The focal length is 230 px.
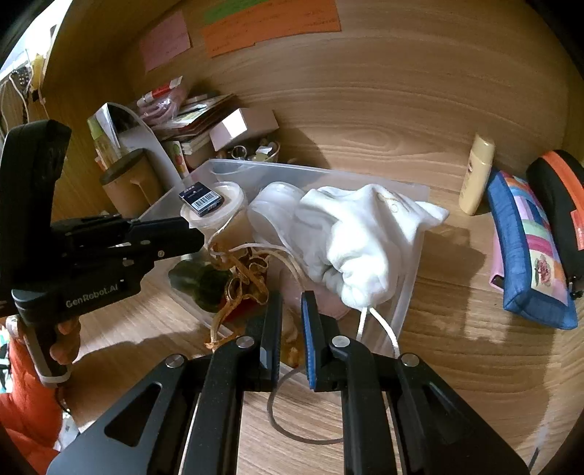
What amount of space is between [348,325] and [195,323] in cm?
13.9

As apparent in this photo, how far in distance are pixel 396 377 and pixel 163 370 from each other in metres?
0.079

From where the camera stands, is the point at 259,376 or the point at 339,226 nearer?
the point at 259,376

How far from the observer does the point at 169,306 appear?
211 mm

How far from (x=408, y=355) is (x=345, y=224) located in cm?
6.3

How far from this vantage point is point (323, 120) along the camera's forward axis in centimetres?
27.1

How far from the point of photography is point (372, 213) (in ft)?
0.321

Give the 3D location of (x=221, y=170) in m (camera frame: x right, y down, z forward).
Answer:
(-0.084, -0.092, 0.265)

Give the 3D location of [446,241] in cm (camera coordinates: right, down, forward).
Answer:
(17.2, -0.2, 20.2)

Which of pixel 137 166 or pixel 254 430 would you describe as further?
pixel 137 166

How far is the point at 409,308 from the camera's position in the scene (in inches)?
6.54

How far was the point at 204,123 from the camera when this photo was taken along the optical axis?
0.880ft

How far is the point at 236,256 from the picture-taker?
0.463 feet

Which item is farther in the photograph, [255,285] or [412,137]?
[412,137]

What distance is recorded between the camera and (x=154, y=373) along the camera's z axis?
5.5 cm

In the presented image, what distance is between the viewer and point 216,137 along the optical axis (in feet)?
0.915

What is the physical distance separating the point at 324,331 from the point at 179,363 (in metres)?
0.057

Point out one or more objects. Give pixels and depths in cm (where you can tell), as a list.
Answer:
- cream bottle [476,175]: 18.0 cm
- white drawstring pouch [357,242]: 9.4 cm
- black-and-orange case [562,190]
- blue patchwork pouch [529,249]
- clear plastic bin [411,277]
- dark staple box [201,196]: 20.0 cm
